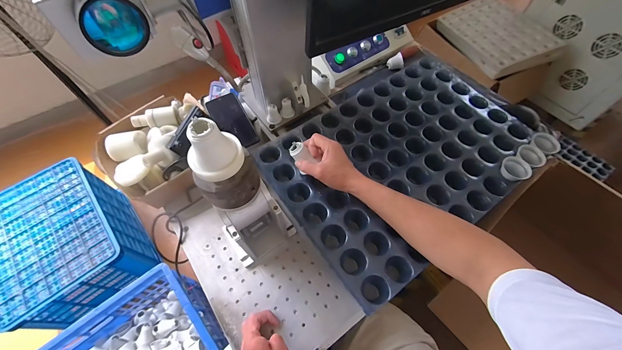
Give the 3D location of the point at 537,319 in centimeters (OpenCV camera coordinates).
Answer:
(23.9, 15.2, 27.9)

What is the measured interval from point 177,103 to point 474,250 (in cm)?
67.7

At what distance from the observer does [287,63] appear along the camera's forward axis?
551mm

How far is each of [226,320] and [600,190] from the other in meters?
1.000

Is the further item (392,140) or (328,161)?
(392,140)

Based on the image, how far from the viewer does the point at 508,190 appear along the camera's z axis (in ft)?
1.730

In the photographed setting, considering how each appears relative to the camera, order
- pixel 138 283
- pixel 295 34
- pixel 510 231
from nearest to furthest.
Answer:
pixel 295 34
pixel 138 283
pixel 510 231

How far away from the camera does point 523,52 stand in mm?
1417

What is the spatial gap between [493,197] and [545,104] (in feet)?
5.680

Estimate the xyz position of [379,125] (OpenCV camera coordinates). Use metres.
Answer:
(0.157, -0.113, 0.603)

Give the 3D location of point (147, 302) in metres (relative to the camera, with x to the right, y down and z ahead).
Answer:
(-0.622, 0.483, 1.005)

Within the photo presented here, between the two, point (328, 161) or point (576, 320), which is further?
point (328, 161)

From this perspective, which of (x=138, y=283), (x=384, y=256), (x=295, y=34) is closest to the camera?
(x=384, y=256)

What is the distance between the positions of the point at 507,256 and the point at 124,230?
1.398 meters

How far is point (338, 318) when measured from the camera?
0.464m

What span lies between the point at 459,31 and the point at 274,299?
72.12 inches

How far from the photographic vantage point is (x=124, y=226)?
1.226 m

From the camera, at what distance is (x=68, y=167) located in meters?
1.210

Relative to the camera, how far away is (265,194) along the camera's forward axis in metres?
0.408

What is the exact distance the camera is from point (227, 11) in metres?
0.481

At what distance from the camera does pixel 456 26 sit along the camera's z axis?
5.335ft

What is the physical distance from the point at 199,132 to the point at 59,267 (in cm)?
116.7
